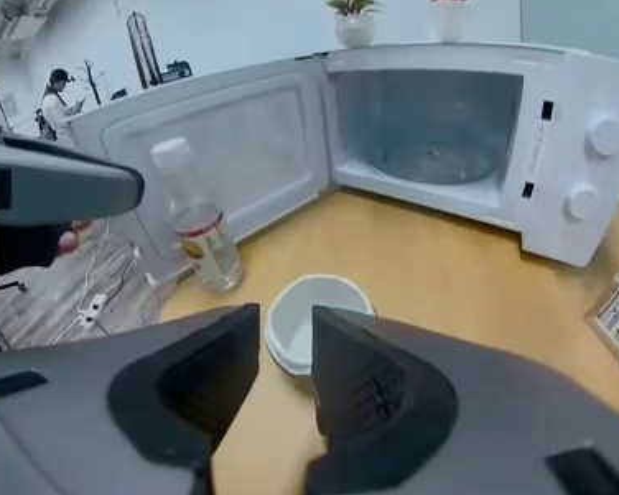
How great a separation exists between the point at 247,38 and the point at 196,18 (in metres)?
0.632

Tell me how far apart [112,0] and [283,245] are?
3.800 meters

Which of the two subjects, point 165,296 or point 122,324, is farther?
point 122,324

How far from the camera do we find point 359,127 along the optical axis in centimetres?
47.3

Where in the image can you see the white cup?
(298, 336)

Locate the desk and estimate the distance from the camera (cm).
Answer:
(460, 254), 32.8 cm

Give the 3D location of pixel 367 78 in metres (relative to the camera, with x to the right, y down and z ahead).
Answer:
(0.141, -0.376, 0.471)

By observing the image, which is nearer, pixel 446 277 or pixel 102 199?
pixel 102 199

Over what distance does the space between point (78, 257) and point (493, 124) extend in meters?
2.427

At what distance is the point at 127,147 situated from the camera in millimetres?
220

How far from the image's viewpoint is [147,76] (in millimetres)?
927

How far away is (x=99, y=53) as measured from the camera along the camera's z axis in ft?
6.479

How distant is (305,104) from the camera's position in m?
0.344

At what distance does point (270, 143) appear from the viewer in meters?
0.348

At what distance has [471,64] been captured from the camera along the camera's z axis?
213mm

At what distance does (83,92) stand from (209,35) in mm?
2456

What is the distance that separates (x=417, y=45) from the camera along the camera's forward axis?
0.230 m

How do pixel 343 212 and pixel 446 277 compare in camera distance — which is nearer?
pixel 446 277

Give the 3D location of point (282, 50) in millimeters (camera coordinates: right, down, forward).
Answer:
(-209, -1622, 1627)
